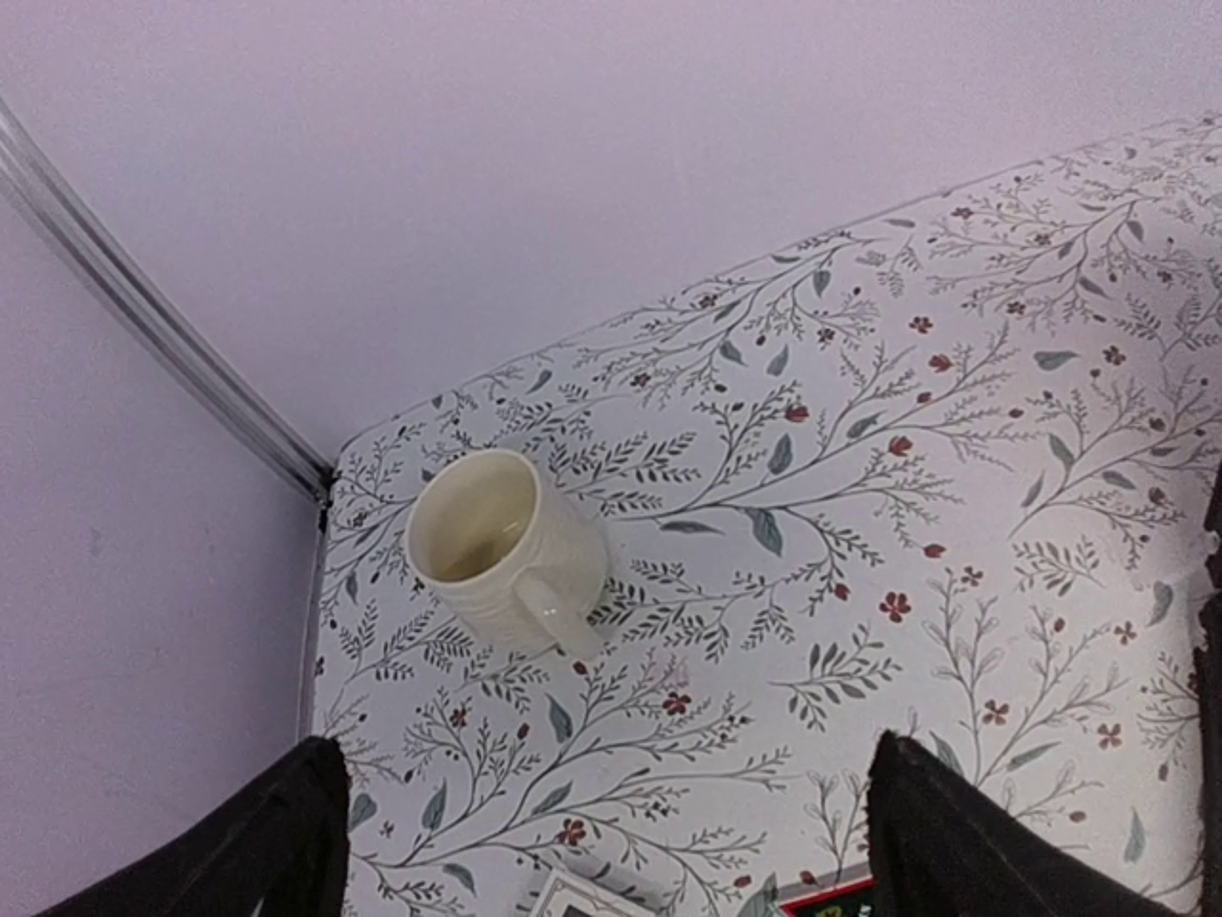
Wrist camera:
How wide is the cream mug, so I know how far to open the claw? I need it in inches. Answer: 3.4 in
